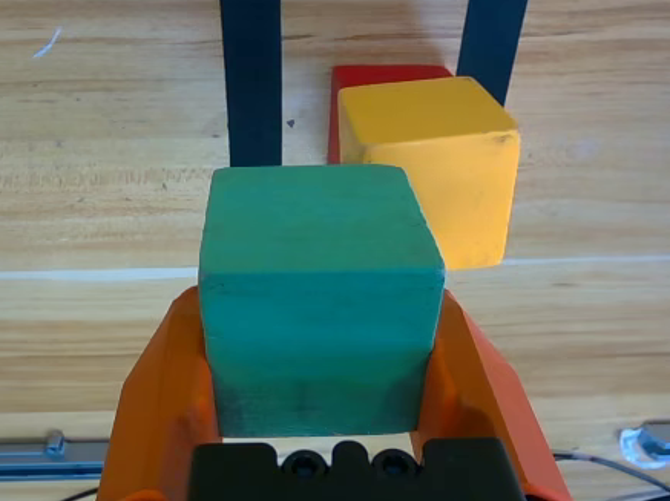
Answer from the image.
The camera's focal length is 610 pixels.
The teal-green cube near x=322, y=268: how wide (mm)? 40 mm
What distance is there between the yellow cube near x=445, y=130 and the teal-green cube near x=322, y=268 (mm)? 66 mm
Which is the more distant of the yellow cube near x=445, y=130 and the teal-green cube near x=322, y=268? the yellow cube
